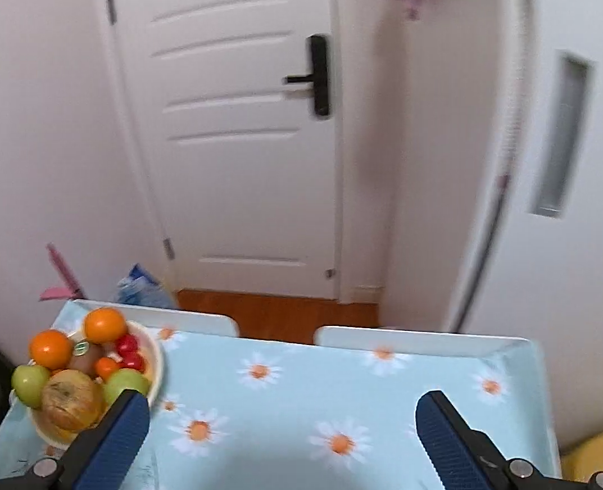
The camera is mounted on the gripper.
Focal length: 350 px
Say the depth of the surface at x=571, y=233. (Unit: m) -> 0.345
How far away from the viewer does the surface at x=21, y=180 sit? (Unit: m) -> 0.713
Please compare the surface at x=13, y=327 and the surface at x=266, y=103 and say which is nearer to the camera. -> surface at x=13, y=327
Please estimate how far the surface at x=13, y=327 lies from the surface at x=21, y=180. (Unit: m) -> 0.411
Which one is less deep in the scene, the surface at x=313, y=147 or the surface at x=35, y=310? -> surface at x=35, y=310
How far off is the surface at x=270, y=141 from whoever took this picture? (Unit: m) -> 1.158
